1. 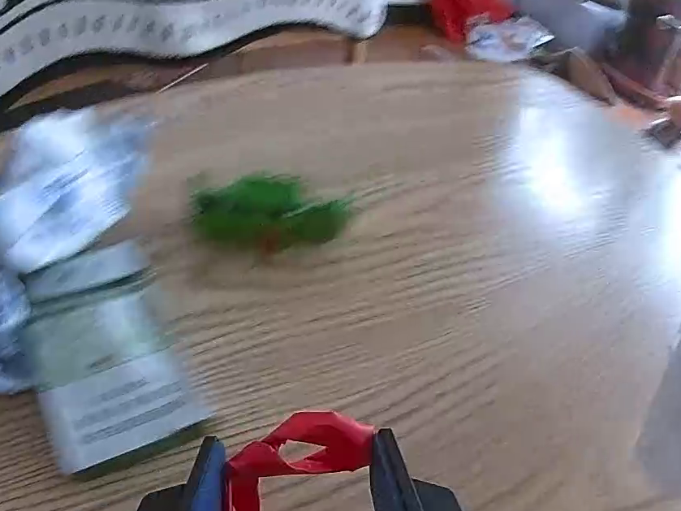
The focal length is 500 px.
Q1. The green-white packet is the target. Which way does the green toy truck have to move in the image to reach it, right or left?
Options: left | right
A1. left

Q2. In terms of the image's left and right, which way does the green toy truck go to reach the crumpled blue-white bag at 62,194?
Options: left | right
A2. left

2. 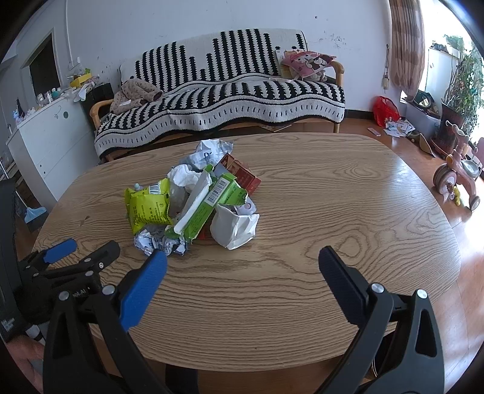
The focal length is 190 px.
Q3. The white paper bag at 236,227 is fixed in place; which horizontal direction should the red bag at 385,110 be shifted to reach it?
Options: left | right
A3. left

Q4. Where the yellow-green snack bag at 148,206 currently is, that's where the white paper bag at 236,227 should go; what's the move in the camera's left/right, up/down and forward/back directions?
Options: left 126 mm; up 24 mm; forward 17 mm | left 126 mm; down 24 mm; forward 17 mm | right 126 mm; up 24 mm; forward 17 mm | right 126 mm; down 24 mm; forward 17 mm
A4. left 126 mm; up 24 mm; forward 17 mm

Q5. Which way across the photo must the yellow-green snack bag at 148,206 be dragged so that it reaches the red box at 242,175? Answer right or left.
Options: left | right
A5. right

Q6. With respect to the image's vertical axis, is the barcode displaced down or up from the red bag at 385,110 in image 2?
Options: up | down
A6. down

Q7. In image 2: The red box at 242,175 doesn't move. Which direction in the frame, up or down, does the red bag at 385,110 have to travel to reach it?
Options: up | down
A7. down

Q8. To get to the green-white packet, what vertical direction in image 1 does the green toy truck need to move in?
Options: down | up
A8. down

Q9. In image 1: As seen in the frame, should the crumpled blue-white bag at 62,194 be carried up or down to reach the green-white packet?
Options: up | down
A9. down

